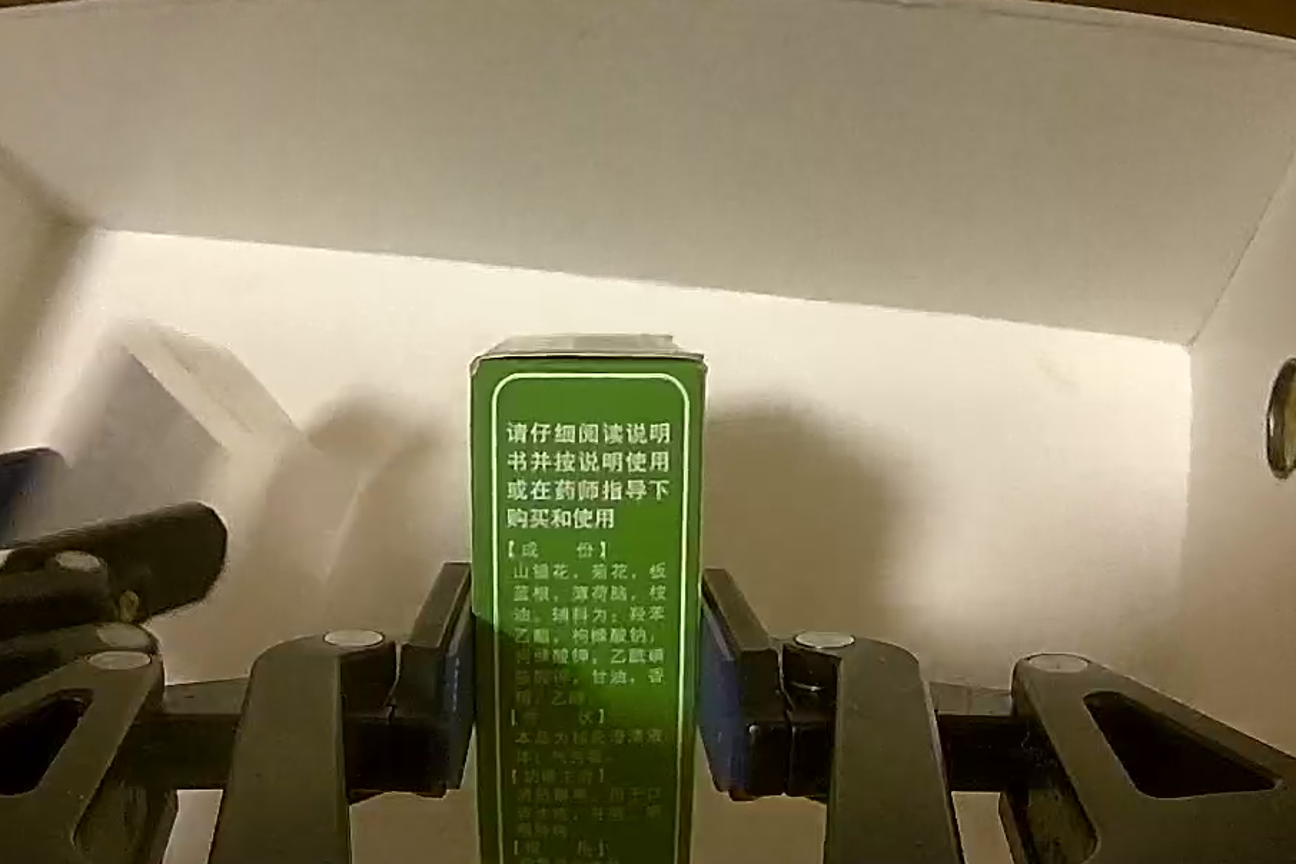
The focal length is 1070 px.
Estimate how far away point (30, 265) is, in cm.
31.2
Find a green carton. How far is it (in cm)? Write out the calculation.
Pixel: (590, 429)
Edge pixels: (475, 613), (695, 613)
Size in pixels = 695 - 475 = 220 px
Actual size ≈ 2.6 cm
Depth = focal length * actual size / size in pixels = 1070 * 2.6 / 220 = 12.6 cm
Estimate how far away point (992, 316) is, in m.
0.23
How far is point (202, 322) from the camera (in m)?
0.29
